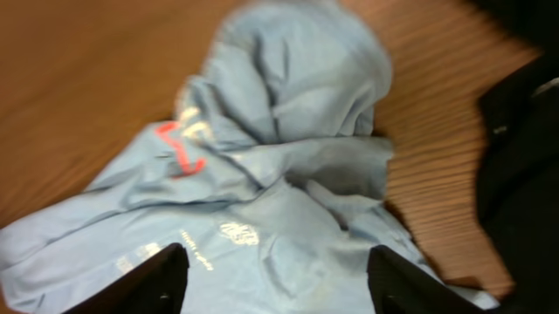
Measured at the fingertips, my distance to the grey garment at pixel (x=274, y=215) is twenty-two centimetres.
